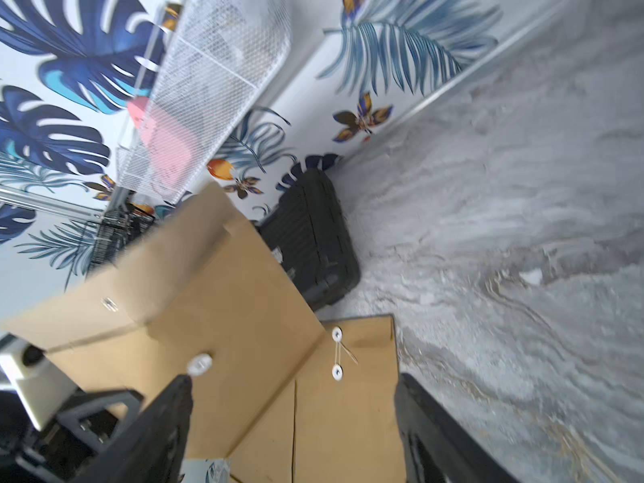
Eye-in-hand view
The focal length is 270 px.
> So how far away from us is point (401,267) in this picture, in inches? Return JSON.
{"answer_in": 19.1}
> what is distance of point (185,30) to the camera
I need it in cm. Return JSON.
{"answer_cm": 32.4}
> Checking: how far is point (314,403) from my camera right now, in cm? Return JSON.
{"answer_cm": 54.1}
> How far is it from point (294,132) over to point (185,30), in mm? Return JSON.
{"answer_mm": 297}
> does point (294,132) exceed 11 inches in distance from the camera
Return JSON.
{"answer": true}
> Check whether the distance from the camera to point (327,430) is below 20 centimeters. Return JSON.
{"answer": false}
